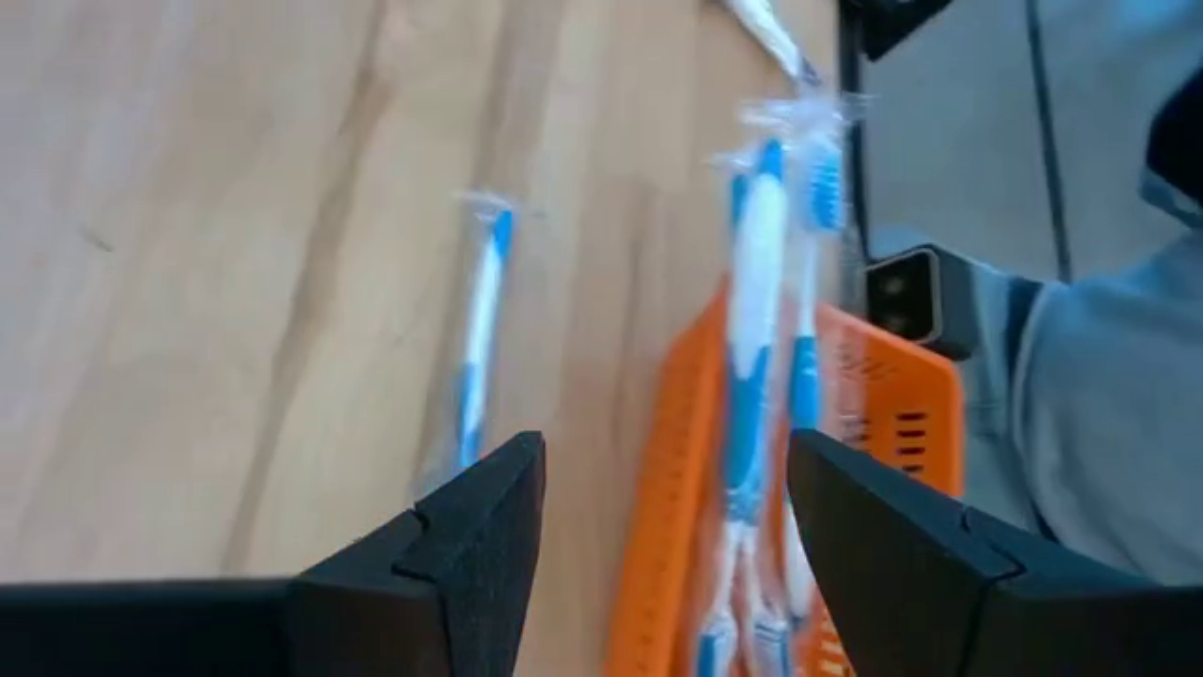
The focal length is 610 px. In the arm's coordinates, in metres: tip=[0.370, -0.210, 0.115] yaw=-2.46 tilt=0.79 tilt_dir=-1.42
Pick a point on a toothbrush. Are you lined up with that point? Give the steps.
Toothbrush: pixel (491, 266)
Going straight down, the gripper lands at: (486, 491)
Error right in the picture ≈ -0.004 m
Error up in the picture ≈ 0.081 m
Picture right, in the arm's axes = (cos(yaw), sin(yaw)) = (cos(-2.46), sin(-2.46)) = (-0.777, -0.630)
Picture up, in the arm's axes = (-sin(yaw), cos(yaw)) = (0.630, -0.777)
Move = error right × picture right + error up × picture up = -0.004 × (-0.777, -0.630) + 0.081 × (0.630, -0.777) = (0.054, -0.060) m
New position = tip + move = (0.370, -0.210) + (0.054, -0.060) = (0.424, -0.270) m
Length of the move = √(0.054² + (-0.060)²) = 0.081 m
Lined up (within 0.02 m)? 0.081 ≥ 0.02, so no
